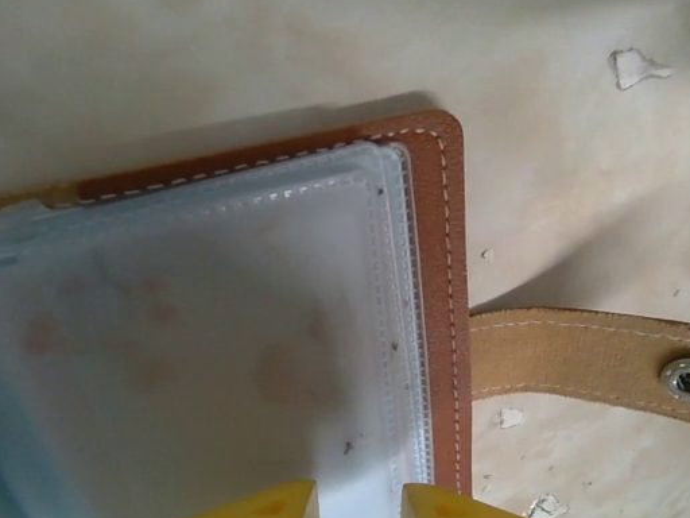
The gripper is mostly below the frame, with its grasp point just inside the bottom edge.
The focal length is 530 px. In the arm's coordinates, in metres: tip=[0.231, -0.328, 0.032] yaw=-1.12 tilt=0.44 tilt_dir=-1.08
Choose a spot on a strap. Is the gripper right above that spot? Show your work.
Strap: pixel (593, 363)
Going straight down, the gripper lands at: (343, 479)
Gap right in the image ≈ 0.053 m
Gap up in the image ≈ 0.016 m
Image right, in the arm's axes = (cos(yaw), sin(yaw)) = (cos(-1.12), sin(-1.12)) = (0.436, -0.900)
Image up, in the arm's axes = (-sin(yaw), cos(yaw)) = (0.900, 0.436)
Move = gap right × image right + gap up × image up = 0.053 × (0.436, -0.900) + 0.016 × (0.900, 0.436) = (0.038, -0.041) m
New position = tip + move = (0.231, -0.328) + (0.038, -0.041) = (0.269, -0.369) m
Length of the move = √(0.038² + (-0.041)²) = 0.056 m
Lined up (within 0.02 m)? 0.056 ≥ 0.02, so no
